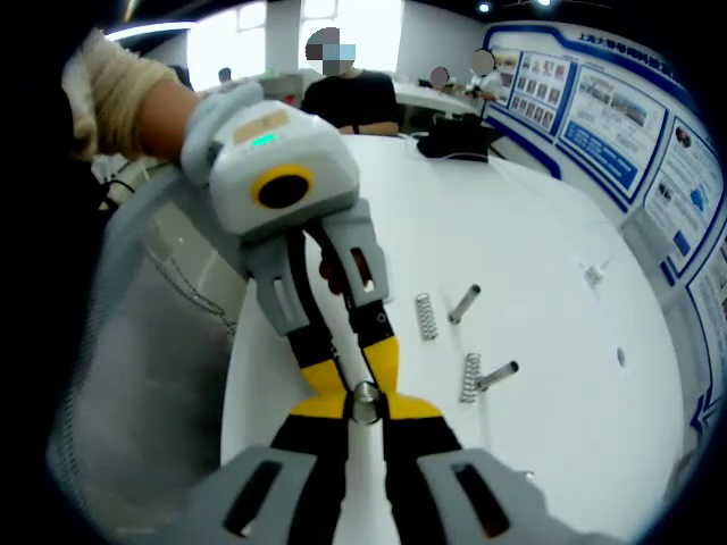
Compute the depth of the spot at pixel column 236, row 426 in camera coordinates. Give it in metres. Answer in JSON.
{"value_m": 0.163}
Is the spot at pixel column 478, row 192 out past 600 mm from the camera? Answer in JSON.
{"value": false}
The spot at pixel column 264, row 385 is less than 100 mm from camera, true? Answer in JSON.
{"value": false}
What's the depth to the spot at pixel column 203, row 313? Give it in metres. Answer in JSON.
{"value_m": 0.276}
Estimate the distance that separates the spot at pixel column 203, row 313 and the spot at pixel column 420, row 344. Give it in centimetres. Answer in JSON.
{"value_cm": 28.7}
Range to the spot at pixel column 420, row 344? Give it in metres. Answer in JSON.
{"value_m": 0.234}
